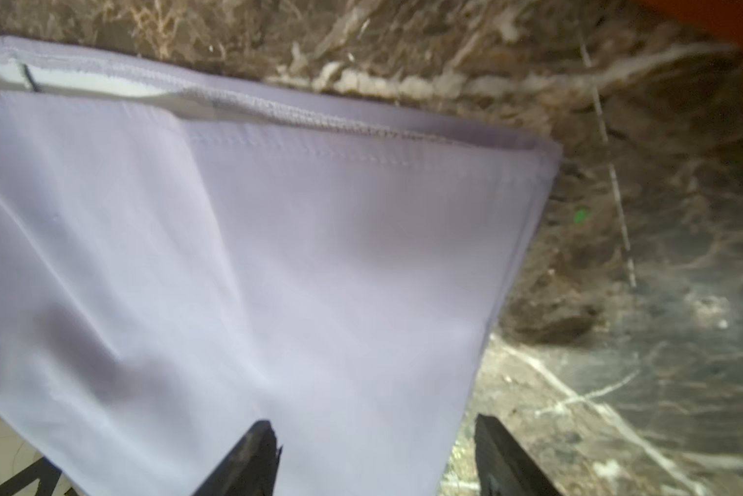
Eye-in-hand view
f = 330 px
I need to point straight at the cloth at (199, 253). How much left/right, how much up/down in centimeters? A rough figure will do. Format: JSON Count right and down as positive.
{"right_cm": -7, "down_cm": -3}
If the hand keeps moving straight where it points, how far until the fingertips are level with the cloth at (199, 253) in centimeters? A rough figure will do. Format: JSON
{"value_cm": 5}
